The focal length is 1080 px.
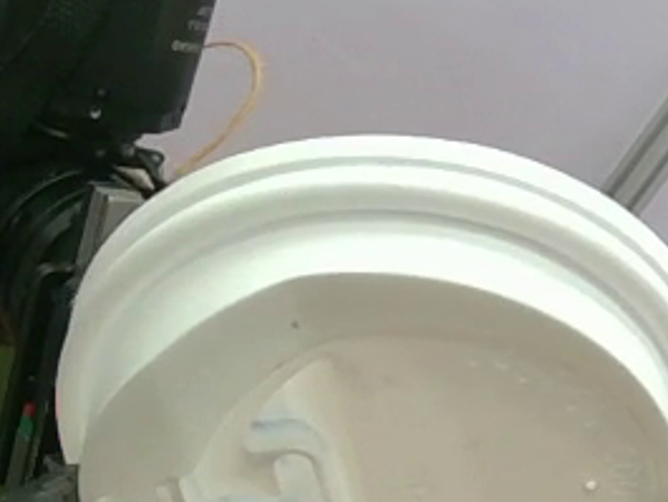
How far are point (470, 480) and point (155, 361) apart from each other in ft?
0.13

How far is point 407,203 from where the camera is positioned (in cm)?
11.9

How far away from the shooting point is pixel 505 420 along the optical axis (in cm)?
12.3

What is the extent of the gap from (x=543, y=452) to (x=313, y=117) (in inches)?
28.22

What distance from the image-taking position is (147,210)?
12.8cm

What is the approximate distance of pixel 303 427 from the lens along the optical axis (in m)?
0.12

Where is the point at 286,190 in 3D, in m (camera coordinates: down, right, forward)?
(-0.006, -0.005, 0.119)

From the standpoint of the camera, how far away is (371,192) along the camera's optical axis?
0.388 ft

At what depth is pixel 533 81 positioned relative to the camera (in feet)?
2.91

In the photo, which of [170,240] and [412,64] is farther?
[412,64]

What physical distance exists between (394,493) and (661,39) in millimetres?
852

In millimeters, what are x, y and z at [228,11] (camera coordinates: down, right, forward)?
(-161, -70, 769)

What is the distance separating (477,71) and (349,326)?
767 mm

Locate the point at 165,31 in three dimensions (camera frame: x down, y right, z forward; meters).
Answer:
(-0.054, -0.041, 0.283)

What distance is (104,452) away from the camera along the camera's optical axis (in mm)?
127

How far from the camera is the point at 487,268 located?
116mm

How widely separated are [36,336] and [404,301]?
132 millimetres

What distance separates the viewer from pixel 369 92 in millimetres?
837

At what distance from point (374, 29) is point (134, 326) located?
71.2cm
